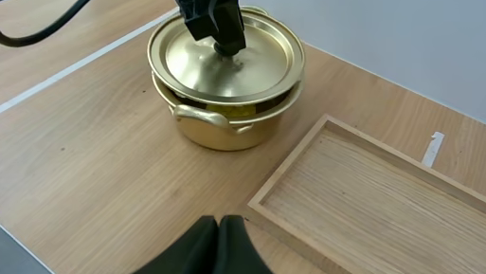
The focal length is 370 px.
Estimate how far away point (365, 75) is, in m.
0.544
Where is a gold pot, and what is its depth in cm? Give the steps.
Position in the image: (228, 101)
Endpoints: (156, 87), (302, 72)
Apparent size = √((302 - 156)² + (87 - 72)²) = 147 px
Physical size ≈ 15.2 cm
Depth = focal length · physical size / apparent size = 370 · 15.2 / 147 = 38.3 cm
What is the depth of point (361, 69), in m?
0.552
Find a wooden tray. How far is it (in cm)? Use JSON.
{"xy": [454, 264], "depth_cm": 34.3}
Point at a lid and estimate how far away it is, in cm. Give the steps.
Position in the image: (266, 68)
Endpoints: (151, 65), (303, 50)
Apparent size = √((303 - 151)² + (65 - 50)²) = 153 px
Physical size ≈ 16.6 cm
Depth = focal length · physical size / apparent size = 370 · 16.6 / 153 = 40.1 cm
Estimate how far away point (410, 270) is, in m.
0.335
